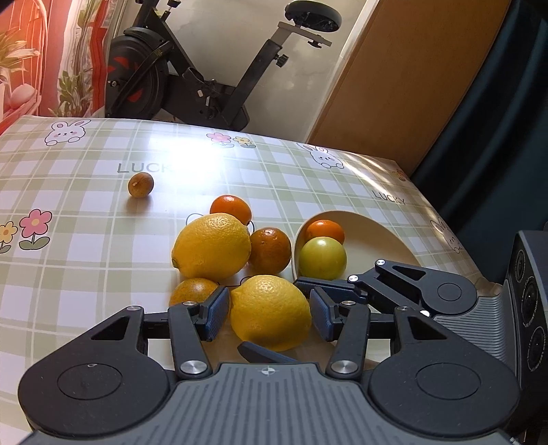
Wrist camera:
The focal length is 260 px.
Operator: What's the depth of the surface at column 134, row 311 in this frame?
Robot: 87 mm
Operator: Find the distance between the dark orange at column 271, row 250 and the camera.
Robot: 220 mm
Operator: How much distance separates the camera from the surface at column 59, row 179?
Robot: 221 mm
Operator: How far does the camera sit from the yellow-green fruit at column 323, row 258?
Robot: 223 mm
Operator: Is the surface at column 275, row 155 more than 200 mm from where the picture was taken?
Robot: Yes
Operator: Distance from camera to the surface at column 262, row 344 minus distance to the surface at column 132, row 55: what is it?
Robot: -646 mm
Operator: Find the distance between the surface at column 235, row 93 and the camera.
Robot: 889 mm
